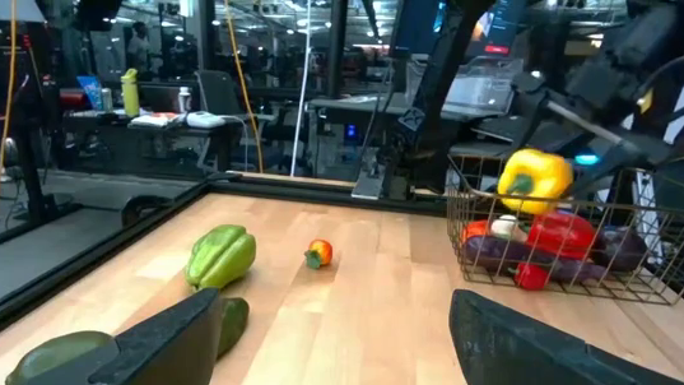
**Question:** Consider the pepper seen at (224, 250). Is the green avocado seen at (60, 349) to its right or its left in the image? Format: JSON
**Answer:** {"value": "left"}

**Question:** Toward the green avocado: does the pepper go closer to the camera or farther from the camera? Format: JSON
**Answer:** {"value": "closer"}

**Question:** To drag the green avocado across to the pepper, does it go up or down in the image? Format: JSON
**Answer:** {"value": "up"}

